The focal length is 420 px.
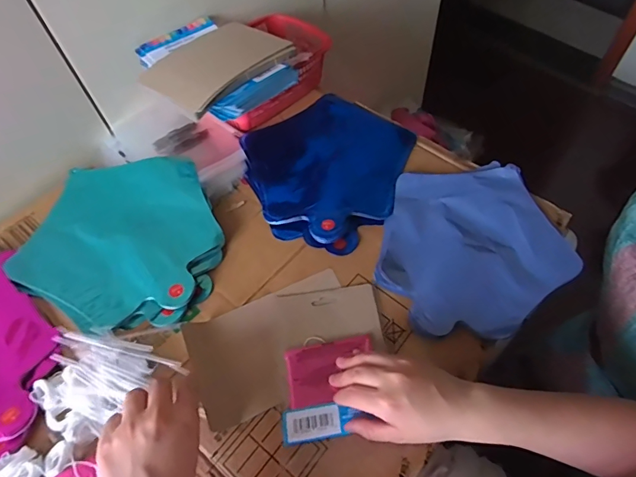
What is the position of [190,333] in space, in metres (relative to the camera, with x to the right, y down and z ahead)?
(-0.131, 0.100, 0.464)

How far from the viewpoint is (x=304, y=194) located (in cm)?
55.1

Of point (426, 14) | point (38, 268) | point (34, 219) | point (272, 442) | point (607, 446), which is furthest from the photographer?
point (426, 14)

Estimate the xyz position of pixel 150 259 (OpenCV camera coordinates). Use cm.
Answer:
(-19.4, 2.4, 52.4)

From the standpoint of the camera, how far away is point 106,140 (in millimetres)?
657

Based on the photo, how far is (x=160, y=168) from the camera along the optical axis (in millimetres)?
600

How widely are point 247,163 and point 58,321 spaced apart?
0.292 meters

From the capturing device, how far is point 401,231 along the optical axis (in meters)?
0.524

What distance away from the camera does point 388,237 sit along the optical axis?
0.519m

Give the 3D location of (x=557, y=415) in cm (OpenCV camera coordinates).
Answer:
(21.2, 15.6, 35.8)

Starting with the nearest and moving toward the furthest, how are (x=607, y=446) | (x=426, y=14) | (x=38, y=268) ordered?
1. (x=607, y=446)
2. (x=38, y=268)
3. (x=426, y=14)

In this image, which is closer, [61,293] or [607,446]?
[607,446]

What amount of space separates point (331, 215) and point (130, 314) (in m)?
0.251

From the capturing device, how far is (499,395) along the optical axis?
37.5cm

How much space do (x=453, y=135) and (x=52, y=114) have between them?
0.912 metres

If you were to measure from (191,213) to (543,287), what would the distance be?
17.39 inches

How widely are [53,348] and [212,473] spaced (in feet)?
0.716

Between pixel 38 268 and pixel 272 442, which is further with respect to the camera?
pixel 38 268

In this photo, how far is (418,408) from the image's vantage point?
0.361 metres

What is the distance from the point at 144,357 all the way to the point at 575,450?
1.382 ft

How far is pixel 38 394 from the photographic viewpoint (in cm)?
44.5

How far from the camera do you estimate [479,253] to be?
0.512 m
